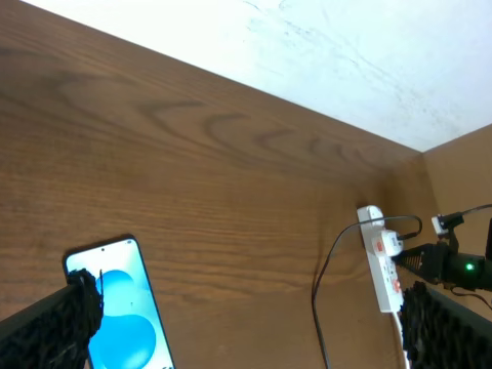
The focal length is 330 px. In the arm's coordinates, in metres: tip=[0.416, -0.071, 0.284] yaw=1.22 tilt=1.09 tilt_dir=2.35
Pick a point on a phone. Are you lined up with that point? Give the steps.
Phone: at (129, 344)
Going straight down, the gripper lands at: (45, 335)
Error right in the image ≈ 0.074 m
Error up in the image ≈ -0.005 m
Image right, in the arm's axes = (cos(yaw), sin(yaw)) = (cos(1.22), sin(1.22)) = (0.344, 0.939)
Image up, in the arm's axes = (-sin(yaw), cos(yaw)) = (-0.939, 0.344)
Move = error right × image right + error up × image up = 0.074 × (0.344, 0.939) + (-0.005) × (-0.939, 0.344) = (0.030, 0.068) m
New position = tip + move = (0.416, -0.071) + (0.030, 0.068) = (0.446, -0.003) m
Distance to move = √(0.030² + 0.068²) = 0.074 m
Lined up (within 0.02 m)? 0.074 ≥ 0.02, so no
